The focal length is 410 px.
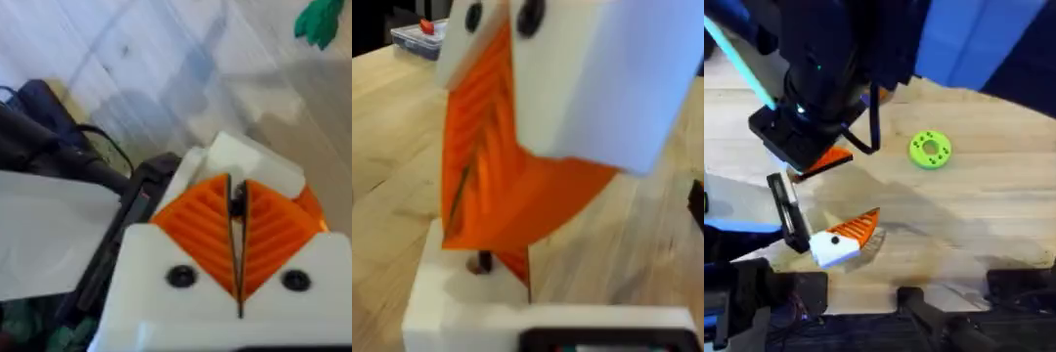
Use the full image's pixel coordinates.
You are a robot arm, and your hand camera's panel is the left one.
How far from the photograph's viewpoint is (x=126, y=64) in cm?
39.9

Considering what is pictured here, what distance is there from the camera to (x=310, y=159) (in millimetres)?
364

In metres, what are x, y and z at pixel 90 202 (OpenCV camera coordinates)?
(-0.041, 0.013, 0.211)

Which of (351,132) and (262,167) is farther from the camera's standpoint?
(351,132)

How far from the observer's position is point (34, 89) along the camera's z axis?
423mm

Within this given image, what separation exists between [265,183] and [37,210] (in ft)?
0.353

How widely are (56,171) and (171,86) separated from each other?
0.189 meters

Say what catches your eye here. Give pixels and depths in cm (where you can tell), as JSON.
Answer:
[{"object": "small dark screw", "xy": [236, 198]}, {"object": "green vegetable", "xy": [328, 10], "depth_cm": 31.1}]

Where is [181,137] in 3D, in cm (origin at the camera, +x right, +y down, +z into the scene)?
(0.6, -3.8, 39.8)

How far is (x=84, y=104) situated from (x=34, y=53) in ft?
0.234

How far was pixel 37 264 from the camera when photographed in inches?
8.01

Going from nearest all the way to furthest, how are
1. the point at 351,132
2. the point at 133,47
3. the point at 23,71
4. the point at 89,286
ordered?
the point at 89,286 < the point at 351,132 < the point at 133,47 < the point at 23,71

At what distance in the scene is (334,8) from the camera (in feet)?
1.025

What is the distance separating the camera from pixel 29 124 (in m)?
0.249

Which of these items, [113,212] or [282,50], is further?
[282,50]

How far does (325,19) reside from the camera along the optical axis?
1.025ft

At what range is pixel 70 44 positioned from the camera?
41.2 centimetres

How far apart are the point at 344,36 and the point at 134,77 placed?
0.197 m
